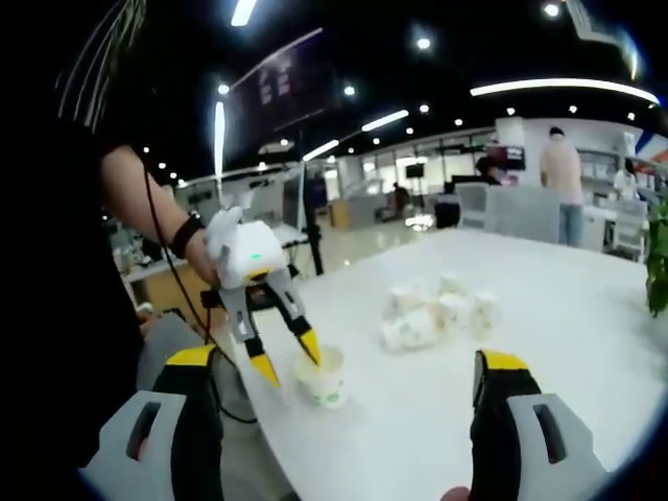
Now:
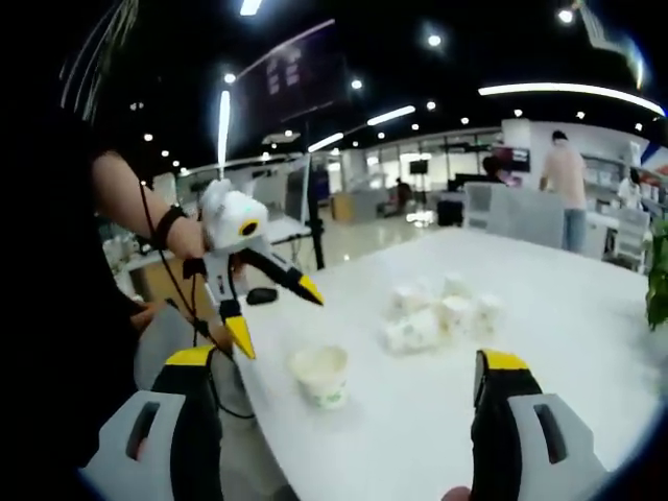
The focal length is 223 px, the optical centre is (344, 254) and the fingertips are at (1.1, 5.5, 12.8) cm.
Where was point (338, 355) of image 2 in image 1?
[335, 354]
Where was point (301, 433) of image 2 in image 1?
[301, 433]
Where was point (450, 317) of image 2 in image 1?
[446, 314]
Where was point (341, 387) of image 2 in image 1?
[339, 387]
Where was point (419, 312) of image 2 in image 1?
[414, 311]
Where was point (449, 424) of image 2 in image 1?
[446, 419]
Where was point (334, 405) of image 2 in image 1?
[333, 405]
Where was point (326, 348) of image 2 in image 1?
[323, 348]
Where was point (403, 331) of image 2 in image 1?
[400, 330]
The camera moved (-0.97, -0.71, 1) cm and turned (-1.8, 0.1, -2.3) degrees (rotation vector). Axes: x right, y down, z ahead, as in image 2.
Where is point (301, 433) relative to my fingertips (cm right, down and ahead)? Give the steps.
Same point in image 1: (301, 433)
Lens distortion: too large to triangulate
Depth ≈ 21.7 cm
Right of the camera ≈ -5.7 cm
Down from the camera ≈ 23.5 cm
From the fingertips = (right, down, depth) - fingertips = (-5.7, 23.5, 21.7) - (1.1, 5.5, 12.8) = (-6.8, 18.0, 8.9) cm
Is that point where the fingertips would close? no
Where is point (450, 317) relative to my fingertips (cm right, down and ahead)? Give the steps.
Same point in image 1: (446, 314)
Lens distortion: too large to triangulate
Depth ≈ 32.7 cm
Right of the camera ≈ 17.4 cm
Down from the camera ≈ 10.4 cm
From the fingertips = (right, down, depth) - fingertips = (17.4, 10.4, 32.7) - (1.1, 5.5, 12.8) = (16.3, 4.9, 19.9) cm
Is that point where the fingertips would close? no
